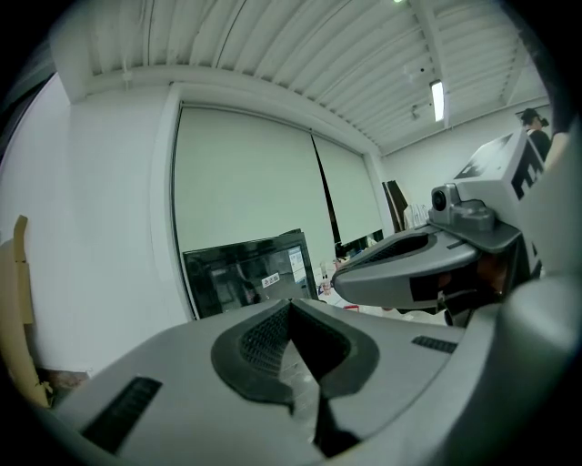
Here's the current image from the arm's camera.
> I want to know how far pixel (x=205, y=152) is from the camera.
40.3 inches
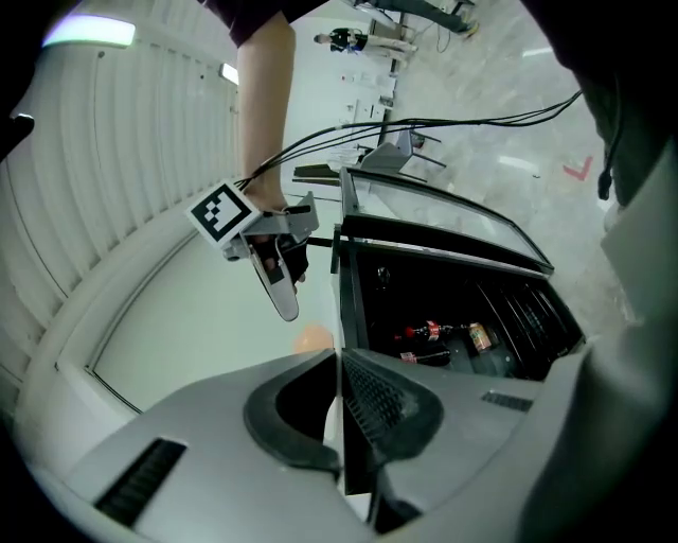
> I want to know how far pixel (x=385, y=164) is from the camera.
54.4 inches
